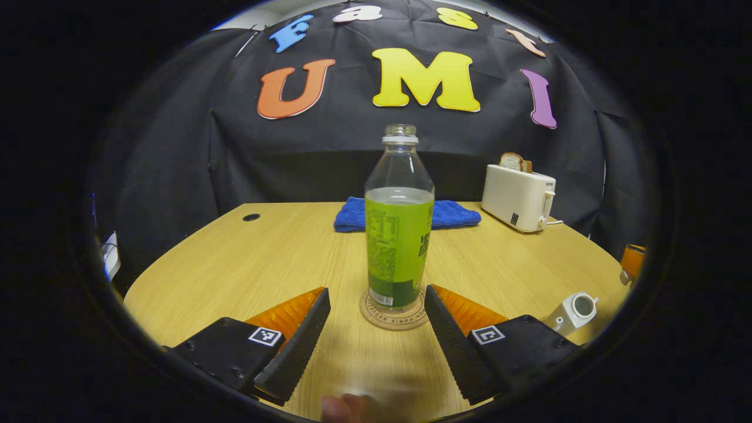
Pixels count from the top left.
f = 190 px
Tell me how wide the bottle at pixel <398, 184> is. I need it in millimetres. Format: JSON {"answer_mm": 50}
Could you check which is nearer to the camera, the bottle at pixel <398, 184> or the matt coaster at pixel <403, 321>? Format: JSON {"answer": "bottle"}
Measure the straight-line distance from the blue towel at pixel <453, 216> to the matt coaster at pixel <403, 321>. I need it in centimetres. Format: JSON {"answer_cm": 29.3}
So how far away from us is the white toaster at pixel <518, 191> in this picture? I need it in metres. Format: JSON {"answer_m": 0.337}
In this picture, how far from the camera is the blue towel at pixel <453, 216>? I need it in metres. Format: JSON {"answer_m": 0.385}
